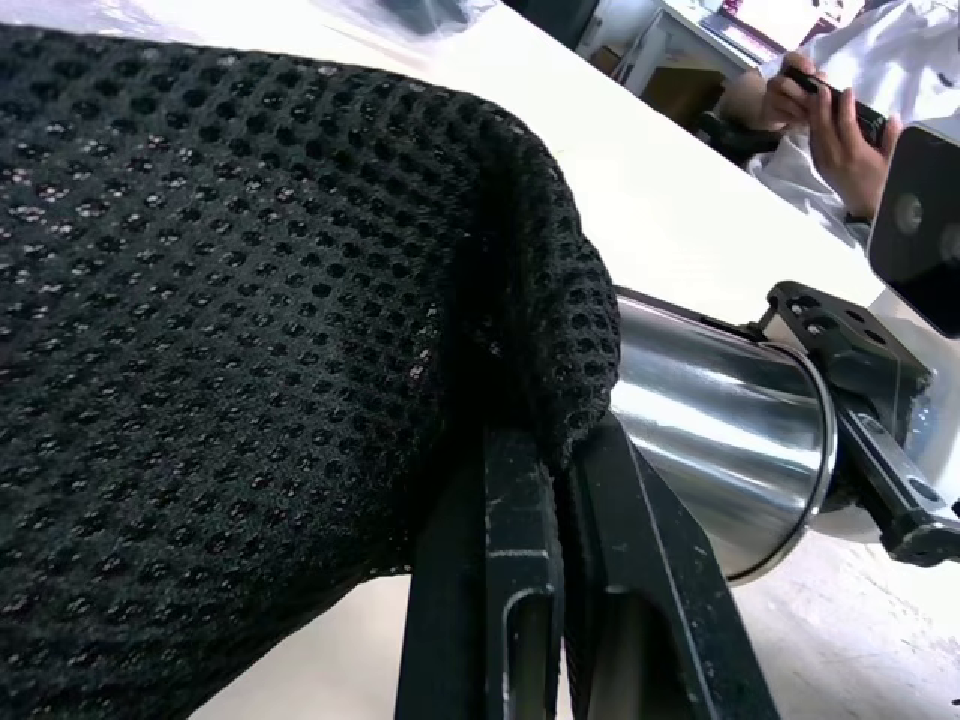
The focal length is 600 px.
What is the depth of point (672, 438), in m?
0.11
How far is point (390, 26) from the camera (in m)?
0.50
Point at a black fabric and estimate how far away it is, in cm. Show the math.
Position in the image: (288, 270)
Endpoints: (309, 62), (309, 617)
Size in pixels = 617 − 62 = 555 px
Actual size ≈ 7.3 cm
Distance from the camera = focal length × actual size ÷ size in pixels = 600 × 7.3 ÷ 555 = 7.9 cm
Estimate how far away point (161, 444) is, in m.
0.07
